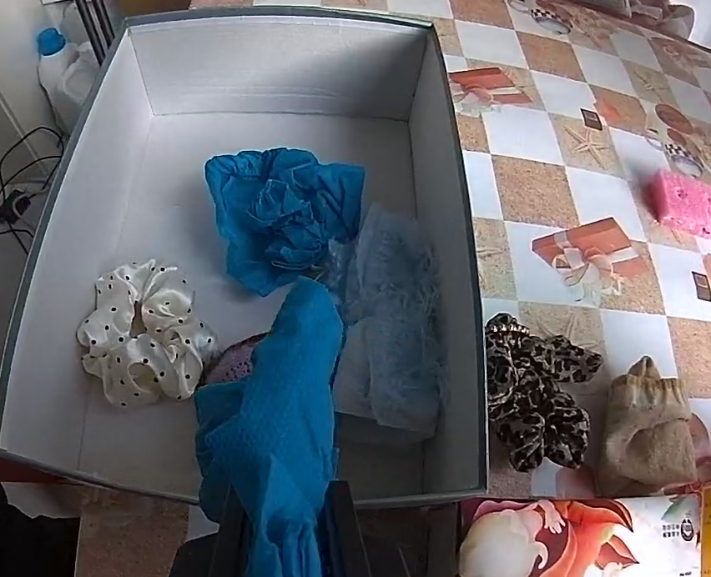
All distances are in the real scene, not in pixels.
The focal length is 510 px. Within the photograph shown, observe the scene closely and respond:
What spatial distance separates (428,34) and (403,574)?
320 mm

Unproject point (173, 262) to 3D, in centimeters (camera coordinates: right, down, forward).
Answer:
(-11.6, -1.9, 31.5)

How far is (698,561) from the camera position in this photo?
0.204 metres

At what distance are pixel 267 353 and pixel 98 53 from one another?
2.982ft

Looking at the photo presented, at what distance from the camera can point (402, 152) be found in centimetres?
37.5

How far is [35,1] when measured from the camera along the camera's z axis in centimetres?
85.0

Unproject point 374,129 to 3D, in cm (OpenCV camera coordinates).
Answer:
(1.7, -12.2, 38.2)

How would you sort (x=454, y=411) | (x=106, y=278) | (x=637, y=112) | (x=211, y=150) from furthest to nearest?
(x=637, y=112) > (x=211, y=150) > (x=106, y=278) > (x=454, y=411)

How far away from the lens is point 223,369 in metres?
0.247

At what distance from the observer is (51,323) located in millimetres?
222

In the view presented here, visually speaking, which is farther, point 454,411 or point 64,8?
point 64,8

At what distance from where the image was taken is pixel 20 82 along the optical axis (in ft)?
2.776

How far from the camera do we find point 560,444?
0.848 feet

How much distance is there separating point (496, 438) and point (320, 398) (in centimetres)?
21.4

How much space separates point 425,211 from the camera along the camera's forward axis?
328mm

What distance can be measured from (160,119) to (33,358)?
0.775 ft

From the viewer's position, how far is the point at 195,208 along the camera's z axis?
336mm

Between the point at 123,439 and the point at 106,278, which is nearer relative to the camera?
the point at 123,439

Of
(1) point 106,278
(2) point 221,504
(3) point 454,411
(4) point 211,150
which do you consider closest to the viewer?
(2) point 221,504

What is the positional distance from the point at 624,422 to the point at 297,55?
315mm

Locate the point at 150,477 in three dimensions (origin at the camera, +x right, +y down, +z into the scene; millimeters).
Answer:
(-113, 104, 254)

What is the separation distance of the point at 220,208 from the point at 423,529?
0.210 metres

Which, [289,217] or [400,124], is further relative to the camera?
[400,124]
